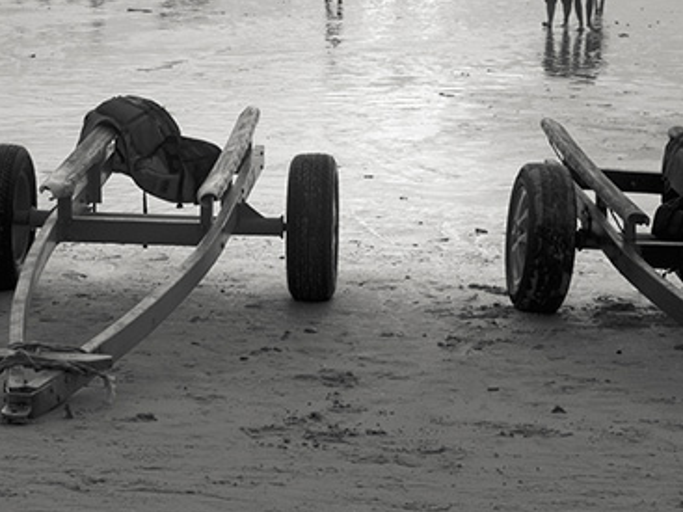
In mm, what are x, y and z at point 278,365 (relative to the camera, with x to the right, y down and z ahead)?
(-283, 488, 7229)

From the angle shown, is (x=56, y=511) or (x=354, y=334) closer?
(x=56, y=511)

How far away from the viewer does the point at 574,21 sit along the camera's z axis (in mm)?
24631

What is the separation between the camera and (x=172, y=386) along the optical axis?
6.82 meters

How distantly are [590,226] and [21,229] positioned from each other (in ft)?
9.77

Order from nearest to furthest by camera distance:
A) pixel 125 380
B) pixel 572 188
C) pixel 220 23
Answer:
pixel 125 380 < pixel 572 188 < pixel 220 23

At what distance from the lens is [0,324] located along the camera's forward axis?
769 centimetres

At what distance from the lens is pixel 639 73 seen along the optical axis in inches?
720

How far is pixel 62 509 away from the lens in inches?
208

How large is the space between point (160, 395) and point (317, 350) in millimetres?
1052

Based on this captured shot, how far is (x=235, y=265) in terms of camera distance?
9309 mm

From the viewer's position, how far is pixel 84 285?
8.77 metres

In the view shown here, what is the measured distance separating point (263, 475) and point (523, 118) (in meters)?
9.49

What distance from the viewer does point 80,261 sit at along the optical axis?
9.36 m

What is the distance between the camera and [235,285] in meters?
8.81

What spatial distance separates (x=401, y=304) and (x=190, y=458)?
107 inches

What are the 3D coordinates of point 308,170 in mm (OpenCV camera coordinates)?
(-173, -438, 8307)

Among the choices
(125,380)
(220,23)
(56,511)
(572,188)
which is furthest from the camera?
(220,23)

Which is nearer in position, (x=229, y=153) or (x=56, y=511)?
(x=56, y=511)

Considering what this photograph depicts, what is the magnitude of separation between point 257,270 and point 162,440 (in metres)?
3.19

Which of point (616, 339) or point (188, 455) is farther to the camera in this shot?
point (616, 339)

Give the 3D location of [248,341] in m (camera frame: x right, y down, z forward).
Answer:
(-0.44, 0.40, 7.65)

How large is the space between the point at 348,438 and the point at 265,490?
2.35 feet
